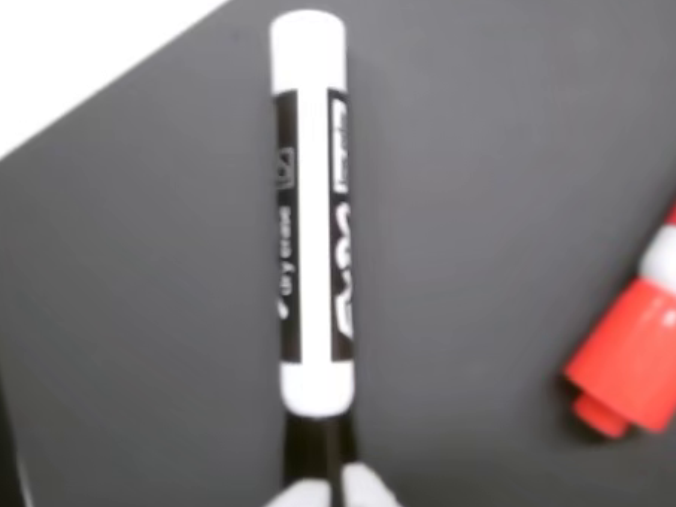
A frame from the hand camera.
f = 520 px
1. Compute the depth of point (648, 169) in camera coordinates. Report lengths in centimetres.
11.6 cm.
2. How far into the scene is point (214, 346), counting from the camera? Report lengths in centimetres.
15.2 cm.
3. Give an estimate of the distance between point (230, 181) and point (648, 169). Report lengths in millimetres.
104 mm.
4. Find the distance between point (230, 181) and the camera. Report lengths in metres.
0.151 m.
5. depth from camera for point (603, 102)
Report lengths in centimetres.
11.9 cm.
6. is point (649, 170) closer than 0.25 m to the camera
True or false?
True.
